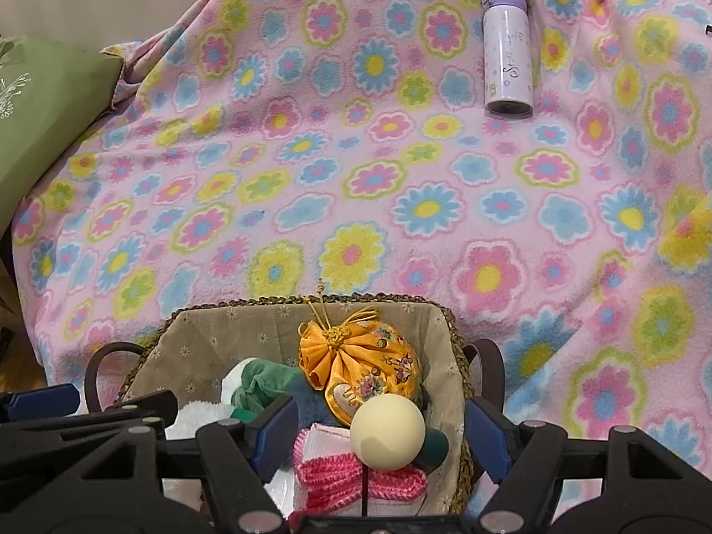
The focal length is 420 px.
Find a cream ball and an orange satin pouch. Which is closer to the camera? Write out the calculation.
Cream ball: at (386, 431), depth ≈ 18.6 cm
Orange satin pouch: at (357, 365), depth ≈ 26.1 cm
Depths: 18.6 < 26.1
Closer: cream ball
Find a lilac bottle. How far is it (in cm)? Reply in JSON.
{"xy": [508, 61], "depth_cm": 43.9}
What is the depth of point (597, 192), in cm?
35.1
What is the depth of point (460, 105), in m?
0.509
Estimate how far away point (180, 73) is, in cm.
52.8
